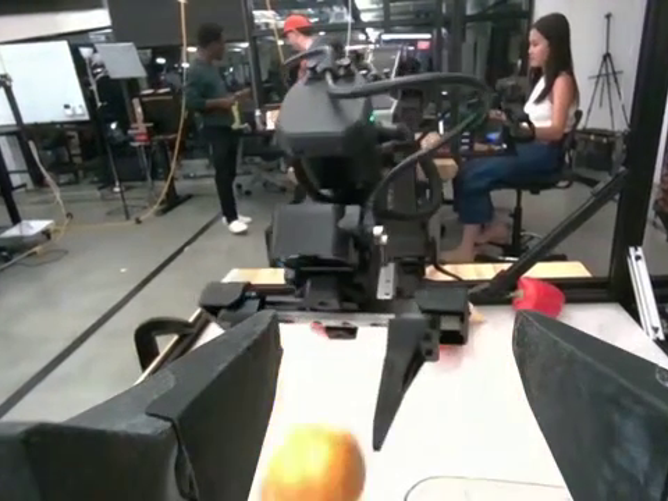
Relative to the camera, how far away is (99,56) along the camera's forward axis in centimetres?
406.1

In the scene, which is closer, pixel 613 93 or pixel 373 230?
pixel 373 230

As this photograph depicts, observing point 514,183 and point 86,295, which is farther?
point 86,295

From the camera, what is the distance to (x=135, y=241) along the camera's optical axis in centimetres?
390.5

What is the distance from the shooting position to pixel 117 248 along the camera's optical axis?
3.755 meters

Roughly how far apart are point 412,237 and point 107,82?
4.330 m

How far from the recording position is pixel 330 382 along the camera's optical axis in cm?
63.2

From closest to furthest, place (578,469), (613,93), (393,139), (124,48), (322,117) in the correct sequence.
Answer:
(578,469), (322,117), (393,139), (124,48), (613,93)

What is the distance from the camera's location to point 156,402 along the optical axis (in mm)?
64

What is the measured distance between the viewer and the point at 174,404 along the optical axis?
6.4cm

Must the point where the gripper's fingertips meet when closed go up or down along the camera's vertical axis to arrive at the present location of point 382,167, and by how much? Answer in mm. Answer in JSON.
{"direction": "up", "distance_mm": 75}

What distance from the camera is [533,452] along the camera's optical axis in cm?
48.1

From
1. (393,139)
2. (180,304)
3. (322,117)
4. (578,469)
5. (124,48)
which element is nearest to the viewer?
(578,469)

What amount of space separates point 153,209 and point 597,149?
445.5cm

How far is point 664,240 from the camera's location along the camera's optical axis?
3.049 m

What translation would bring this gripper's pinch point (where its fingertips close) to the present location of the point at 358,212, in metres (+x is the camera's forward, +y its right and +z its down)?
(0.157, -0.001, -0.043)

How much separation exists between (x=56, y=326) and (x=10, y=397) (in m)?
0.644

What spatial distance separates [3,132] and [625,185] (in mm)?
4253

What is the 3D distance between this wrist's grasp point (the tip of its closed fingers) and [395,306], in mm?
189

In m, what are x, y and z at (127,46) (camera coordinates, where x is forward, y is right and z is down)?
(4.041, -1.814, -1.794)

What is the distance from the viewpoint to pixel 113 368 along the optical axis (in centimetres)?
220.0

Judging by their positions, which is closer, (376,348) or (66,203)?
(376,348)

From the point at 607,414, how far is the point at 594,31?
5.784 metres

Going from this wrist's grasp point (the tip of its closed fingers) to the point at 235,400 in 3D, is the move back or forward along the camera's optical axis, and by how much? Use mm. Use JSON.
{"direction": "back", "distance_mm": 31}

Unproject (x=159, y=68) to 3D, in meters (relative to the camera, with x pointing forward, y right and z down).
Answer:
(4.272, -1.622, -1.693)

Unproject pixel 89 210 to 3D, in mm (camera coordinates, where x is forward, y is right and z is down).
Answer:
(4787, -2533, -412)

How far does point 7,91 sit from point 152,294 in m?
2.204
